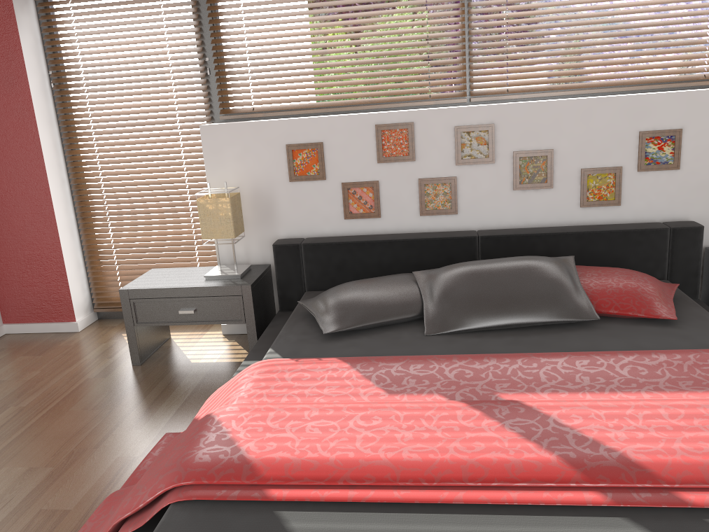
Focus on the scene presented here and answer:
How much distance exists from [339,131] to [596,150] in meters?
1.32

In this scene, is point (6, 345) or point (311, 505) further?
point (6, 345)

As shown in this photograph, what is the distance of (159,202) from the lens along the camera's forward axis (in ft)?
12.6

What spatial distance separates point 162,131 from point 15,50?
88 cm

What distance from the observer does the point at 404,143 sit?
10.6 feet

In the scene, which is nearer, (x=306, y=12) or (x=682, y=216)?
(x=682, y=216)

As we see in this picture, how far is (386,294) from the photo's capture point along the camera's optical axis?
276 centimetres

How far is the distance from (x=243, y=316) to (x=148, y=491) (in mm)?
1495

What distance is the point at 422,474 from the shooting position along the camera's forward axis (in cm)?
157

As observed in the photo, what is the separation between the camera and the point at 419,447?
166cm

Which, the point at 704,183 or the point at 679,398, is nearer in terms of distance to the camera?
the point at 679,398

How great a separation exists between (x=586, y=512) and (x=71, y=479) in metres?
1.81

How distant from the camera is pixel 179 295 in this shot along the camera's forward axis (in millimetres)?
3145

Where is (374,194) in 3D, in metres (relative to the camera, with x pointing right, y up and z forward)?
(0.11, 0.38, 3.33)

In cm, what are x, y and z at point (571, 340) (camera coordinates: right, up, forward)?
(85, -29, 242)

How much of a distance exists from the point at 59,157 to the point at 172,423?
2011 mm

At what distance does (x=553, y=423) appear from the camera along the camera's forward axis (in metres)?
1.74

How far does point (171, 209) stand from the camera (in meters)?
3.80

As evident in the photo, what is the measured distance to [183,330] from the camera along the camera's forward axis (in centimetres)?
376

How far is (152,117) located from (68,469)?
6.87 ft

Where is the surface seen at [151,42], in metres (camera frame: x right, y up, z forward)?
(-1.15, 1.27, 3.52)

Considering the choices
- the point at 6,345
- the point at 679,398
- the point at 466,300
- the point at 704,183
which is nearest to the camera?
the point at 679,398

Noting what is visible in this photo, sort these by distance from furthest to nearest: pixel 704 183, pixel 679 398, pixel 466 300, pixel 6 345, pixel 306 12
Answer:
pixel 6 345 > pixel 306 12 > pixel 704 183 > pixel 466 300 > pixel 679 398
